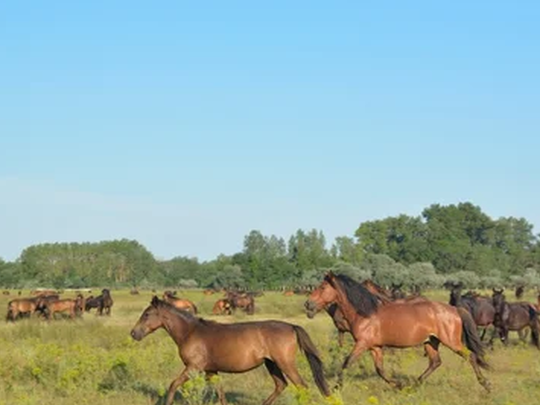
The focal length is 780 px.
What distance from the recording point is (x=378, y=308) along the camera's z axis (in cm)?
1349

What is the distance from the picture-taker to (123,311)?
43.6 metres

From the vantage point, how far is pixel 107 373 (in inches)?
547

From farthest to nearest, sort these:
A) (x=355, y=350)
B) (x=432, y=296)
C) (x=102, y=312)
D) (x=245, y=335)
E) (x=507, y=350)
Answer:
1. (x=432, y=296)
2. (x=102, y=312)
3. (x=507, y=350)
4. (x=355, y=350)
5. (x=245, y=335)

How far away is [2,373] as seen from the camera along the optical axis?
46.5ft

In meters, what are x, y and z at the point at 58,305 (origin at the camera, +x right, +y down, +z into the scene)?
(-9.42, 4.58, 34.53)

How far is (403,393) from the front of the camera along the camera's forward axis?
11.2m

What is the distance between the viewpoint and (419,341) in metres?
13.4

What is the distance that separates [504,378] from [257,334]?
6.28m

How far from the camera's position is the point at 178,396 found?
12.5 meters

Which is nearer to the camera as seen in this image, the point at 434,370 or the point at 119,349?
the point at 434,370

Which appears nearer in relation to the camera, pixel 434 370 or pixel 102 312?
pixel 434 370

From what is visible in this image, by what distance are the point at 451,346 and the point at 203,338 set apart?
4707 millimetres

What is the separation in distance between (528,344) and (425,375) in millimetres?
9681

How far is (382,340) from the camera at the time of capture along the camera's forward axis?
13307 mm

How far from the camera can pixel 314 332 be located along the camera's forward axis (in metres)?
25.7

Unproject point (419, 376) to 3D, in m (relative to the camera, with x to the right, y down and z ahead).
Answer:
(2.74, 3.21, 14.42)

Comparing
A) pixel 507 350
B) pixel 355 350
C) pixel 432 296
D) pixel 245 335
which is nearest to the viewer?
pixel 245 335

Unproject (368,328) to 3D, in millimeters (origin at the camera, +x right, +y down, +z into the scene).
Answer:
(1664, 2121, 13228)

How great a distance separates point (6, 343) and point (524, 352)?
13.0 metres

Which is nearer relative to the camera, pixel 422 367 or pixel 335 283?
pixel 335 283

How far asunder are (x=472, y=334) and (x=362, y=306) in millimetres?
1998

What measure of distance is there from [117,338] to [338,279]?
395 inches
